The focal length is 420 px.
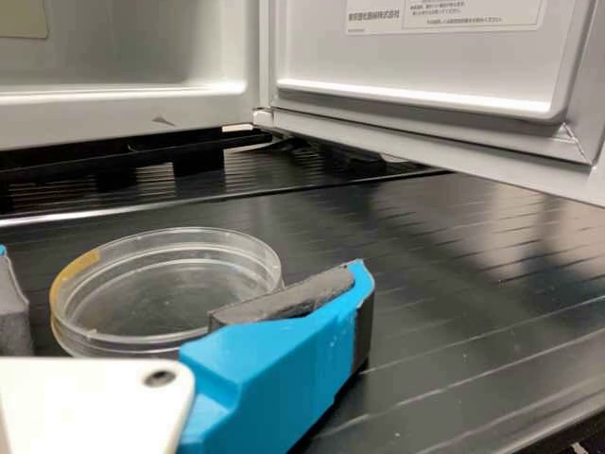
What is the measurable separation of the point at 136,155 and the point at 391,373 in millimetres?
287

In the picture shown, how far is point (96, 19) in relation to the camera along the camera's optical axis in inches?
21.62

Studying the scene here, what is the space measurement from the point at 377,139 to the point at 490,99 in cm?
9.2

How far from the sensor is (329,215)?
0.304 metres

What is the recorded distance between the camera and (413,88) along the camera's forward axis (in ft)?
0.934

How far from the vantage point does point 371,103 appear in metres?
0.315

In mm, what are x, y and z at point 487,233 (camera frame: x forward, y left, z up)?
(276, -122, -6)

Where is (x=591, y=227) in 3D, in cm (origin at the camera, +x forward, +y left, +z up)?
(28.5, -19.5, -0.2)

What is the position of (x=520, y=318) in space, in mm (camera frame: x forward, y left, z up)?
(187, -97, -41)

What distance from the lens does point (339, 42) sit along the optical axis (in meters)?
0.334

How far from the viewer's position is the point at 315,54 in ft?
1.187

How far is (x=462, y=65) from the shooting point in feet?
0.830

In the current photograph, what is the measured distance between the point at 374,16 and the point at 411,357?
0.239 metres

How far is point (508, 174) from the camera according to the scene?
24.3cm

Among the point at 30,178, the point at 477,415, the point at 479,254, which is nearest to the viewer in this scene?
the point at 477,415

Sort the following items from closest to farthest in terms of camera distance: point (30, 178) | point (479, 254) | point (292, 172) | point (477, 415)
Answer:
point (477, 415) < point (479, 254) < point (30, 178) < point (292, 172)

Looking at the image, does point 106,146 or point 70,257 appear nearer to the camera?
point 70,257

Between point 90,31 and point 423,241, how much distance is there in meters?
0.518

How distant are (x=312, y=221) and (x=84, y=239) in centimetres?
14.3

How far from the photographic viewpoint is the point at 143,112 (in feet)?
1.188

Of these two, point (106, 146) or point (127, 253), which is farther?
point (106, 146)

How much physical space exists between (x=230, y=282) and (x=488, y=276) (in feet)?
0.435

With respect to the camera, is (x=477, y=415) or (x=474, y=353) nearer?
(x=477, y=415)
